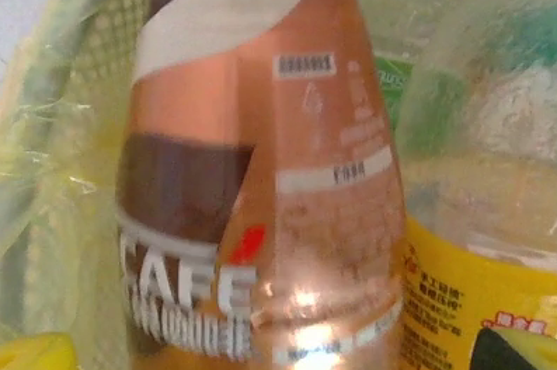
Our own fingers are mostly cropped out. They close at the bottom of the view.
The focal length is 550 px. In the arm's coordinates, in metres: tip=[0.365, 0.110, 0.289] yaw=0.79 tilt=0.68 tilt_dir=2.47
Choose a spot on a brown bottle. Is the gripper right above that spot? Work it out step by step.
Brown bottle: pixel (254, 37)
Going straight down, the gripper lands at: (310, 297)
Gap right in the image ≈ -0.002 m
Gap up in the image ≈ 0.053 m
Image right, in the arm's axes = (cos(yaw), sin(yaw)) = (cos(0.79), sin(0.79)) = (0.704, 0.710)
Image up, in the arm's axes = (-sin(yaw), cos(yaw)) = (-0.710, 0.704)
Move = gap right * image right + gap up * image up = -0.002 * (0.704, 0.710) + 0.053 * (-0.710, 0.704) = (-0.039, 0.036) m
New position = tip + move = (0.365, 0.110) + (-0.039, 0.036) = (0.326, 0.146) m
Distance to move = sqrt((-0.039)^2 + 0.036^2) = 0.053 m
Lined up (within 0.02 m)? 0.053 >= 0.02, so no
